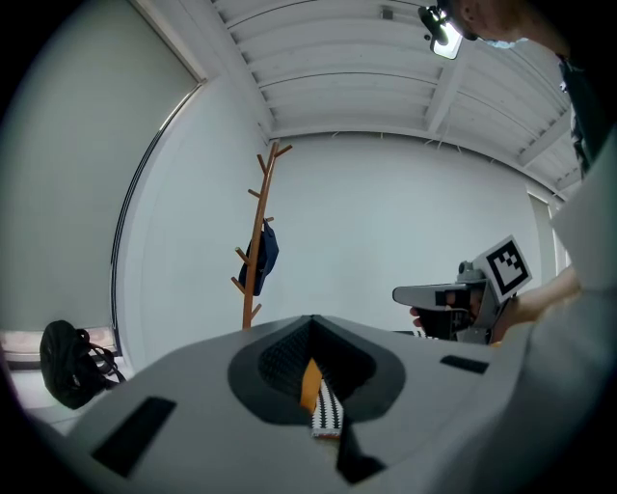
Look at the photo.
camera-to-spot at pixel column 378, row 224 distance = 118.6 cm
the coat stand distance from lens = 50.7 cm
